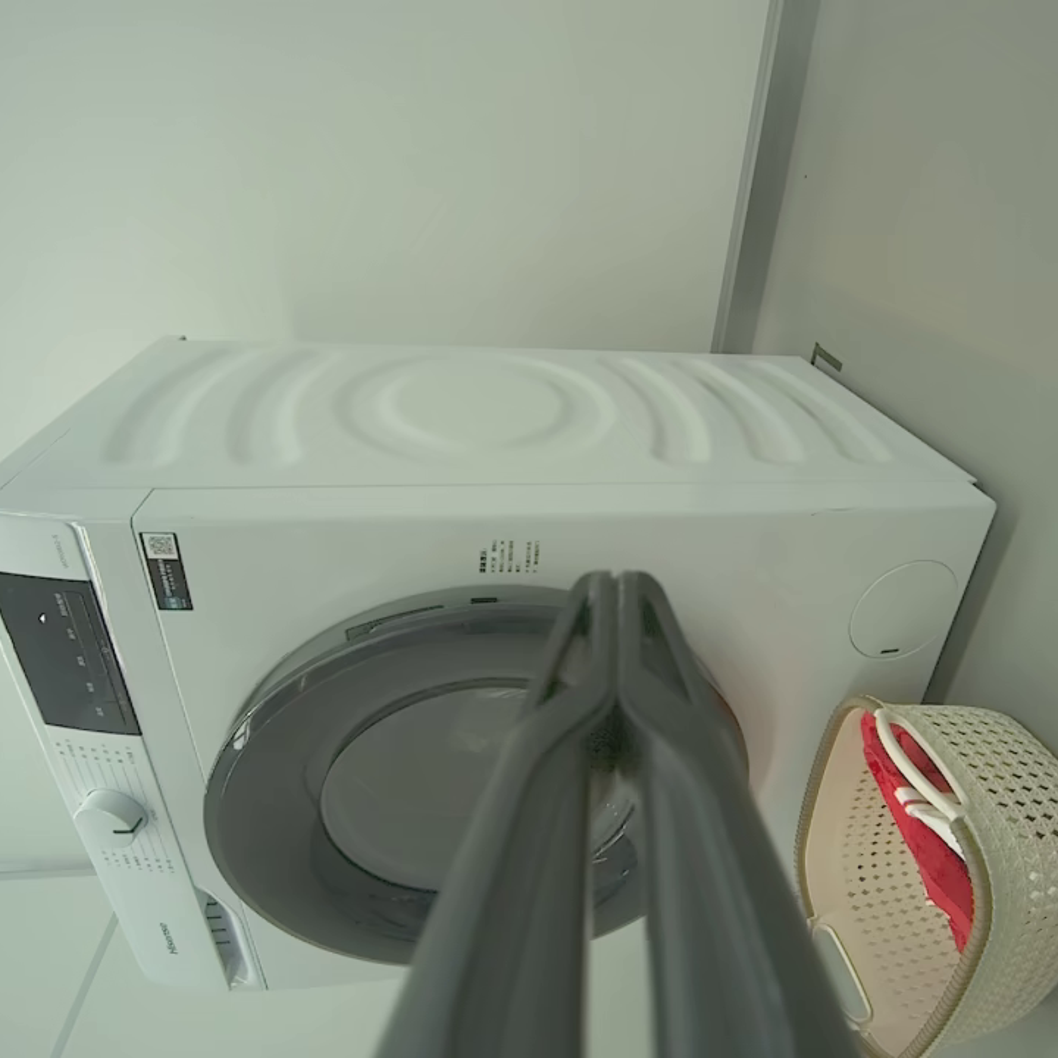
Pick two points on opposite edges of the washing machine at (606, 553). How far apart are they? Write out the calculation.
True size ≈ 73.5 cm
Edge pixels: (38, 735), (931, 450)
Apparent size = sqrt((931 - 38)^2 + (735 - 450)^2) = 937 px
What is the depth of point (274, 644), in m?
0.523
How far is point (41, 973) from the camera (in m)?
1.144
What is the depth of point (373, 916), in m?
0.683
